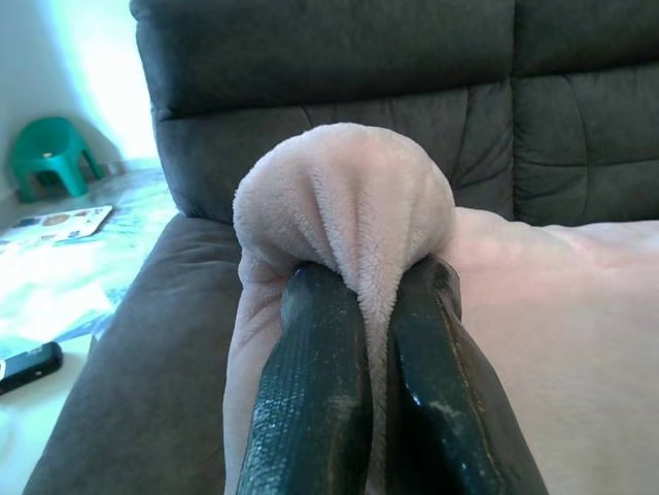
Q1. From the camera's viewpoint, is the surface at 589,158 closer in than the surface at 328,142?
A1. Nope.

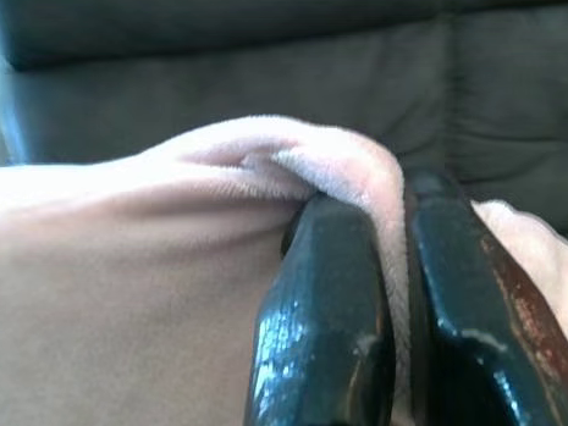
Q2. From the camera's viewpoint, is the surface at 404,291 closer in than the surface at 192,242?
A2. Yep.

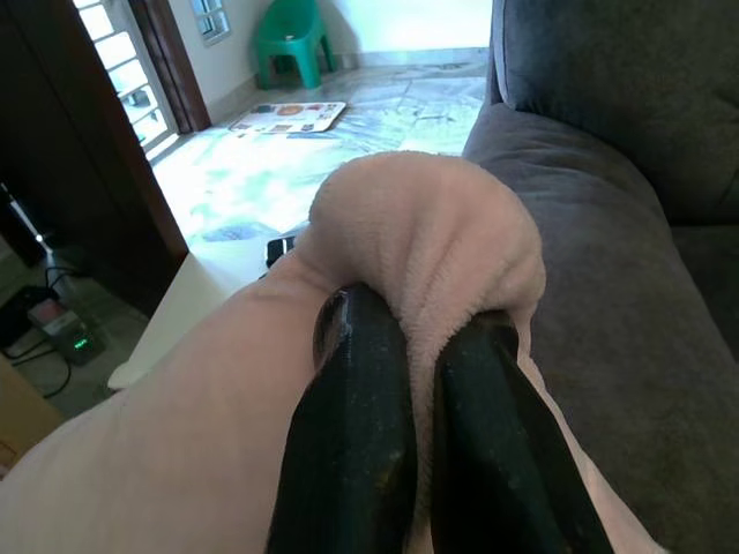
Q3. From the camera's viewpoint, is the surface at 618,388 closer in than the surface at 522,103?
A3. Yep.

